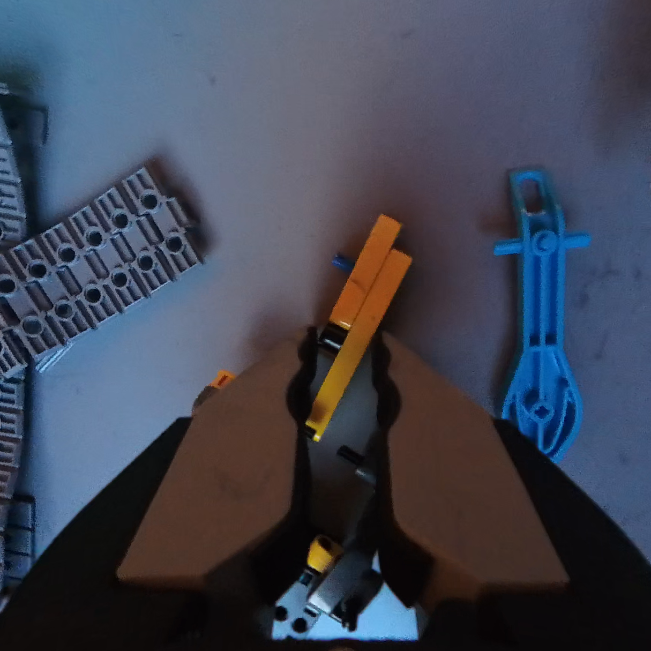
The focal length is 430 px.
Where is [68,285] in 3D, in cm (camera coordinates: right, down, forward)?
(-9.1, -1.2, 16.1)

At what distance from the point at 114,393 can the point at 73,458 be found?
34mm

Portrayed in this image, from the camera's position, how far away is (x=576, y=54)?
0.463 ft

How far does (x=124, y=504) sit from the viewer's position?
0.073 metres

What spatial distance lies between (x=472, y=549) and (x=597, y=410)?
10.9 cm

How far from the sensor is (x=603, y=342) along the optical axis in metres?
0.143

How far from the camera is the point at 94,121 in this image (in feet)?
0.542

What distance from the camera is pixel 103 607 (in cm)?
5.7

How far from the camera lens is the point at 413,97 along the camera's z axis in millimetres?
149

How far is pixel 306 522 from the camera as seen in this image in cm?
7.4

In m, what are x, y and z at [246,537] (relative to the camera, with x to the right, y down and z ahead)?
(-0.013, 0.034, 0.066)

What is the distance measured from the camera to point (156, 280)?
0.156 metres

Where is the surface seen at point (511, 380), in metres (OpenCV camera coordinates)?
(0.062, 0.019, 0.139)

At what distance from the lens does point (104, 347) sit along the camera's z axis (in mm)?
170

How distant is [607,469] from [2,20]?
0.262m
